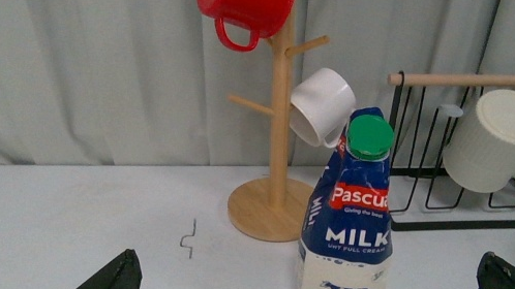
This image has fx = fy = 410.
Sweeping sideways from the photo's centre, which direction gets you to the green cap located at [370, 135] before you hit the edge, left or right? Right.
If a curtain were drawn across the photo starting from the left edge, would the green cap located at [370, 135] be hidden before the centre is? No.
